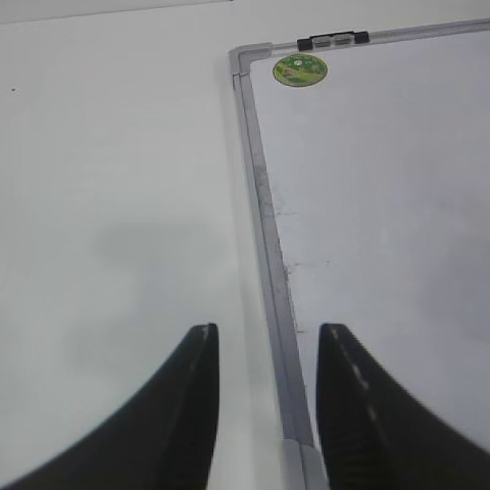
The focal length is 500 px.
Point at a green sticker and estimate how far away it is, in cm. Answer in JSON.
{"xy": [297, 70], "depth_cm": 51.3}
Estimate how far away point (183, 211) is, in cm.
40.7
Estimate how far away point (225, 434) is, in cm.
29.7
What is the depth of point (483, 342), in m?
0.322
